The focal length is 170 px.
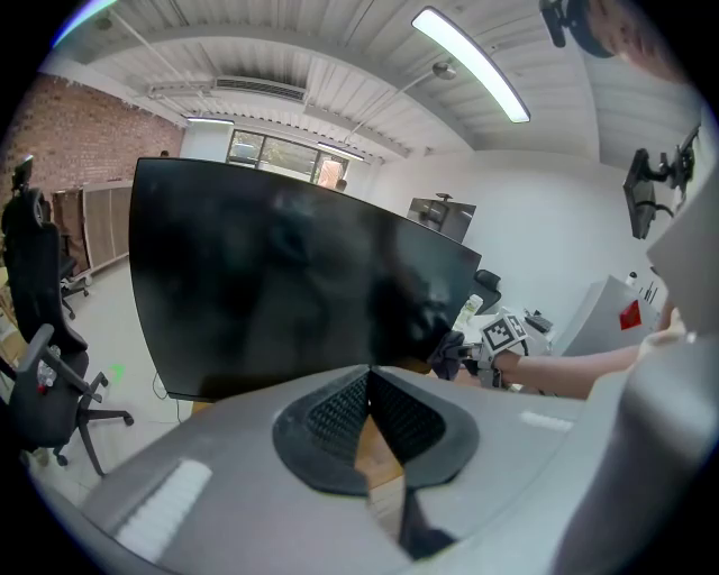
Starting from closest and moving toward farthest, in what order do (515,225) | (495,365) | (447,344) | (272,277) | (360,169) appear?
(272,277) → (495,365) → (447,344) → (515,225) → (360,169)

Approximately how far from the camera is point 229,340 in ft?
0.63

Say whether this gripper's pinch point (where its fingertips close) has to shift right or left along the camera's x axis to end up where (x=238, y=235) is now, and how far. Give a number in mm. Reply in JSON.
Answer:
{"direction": "left", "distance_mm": 141}

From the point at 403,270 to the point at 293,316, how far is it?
0.18m

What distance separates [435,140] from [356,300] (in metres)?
3.56

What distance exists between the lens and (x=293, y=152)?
375.4cm

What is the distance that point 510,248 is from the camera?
1509 mm

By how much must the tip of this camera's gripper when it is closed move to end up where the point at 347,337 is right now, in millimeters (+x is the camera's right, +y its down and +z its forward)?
(-30, 31, 160)

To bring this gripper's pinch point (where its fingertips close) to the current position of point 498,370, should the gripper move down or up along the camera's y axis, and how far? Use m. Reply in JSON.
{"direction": "down", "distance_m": 0.128}

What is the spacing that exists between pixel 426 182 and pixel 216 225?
3433mm

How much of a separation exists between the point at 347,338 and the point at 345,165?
213.00 inches

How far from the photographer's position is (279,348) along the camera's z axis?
22.7 centimetres

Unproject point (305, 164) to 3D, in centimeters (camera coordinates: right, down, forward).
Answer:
(-156.1, -339.4, 403.1)

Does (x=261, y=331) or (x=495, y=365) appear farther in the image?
(x=495, y=365)

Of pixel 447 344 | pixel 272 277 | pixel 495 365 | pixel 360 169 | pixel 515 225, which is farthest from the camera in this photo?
pixel 360 169

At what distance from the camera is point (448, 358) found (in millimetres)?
396

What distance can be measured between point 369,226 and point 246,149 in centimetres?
561.9

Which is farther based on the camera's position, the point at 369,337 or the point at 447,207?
the point at 447,207

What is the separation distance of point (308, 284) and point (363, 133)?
3930mm

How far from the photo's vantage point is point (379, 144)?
2.92m

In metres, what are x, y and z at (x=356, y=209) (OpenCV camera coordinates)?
(-0.005, -0.095, 0.201)

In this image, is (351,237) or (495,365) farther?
(495,365)

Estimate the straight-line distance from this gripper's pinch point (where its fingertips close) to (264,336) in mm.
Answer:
175

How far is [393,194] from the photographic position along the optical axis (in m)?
3.55

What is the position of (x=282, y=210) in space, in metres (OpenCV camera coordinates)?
(-0.086, -0.083, 0.168)

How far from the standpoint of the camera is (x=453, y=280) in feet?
1.08

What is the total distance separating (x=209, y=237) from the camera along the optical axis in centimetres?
14.5
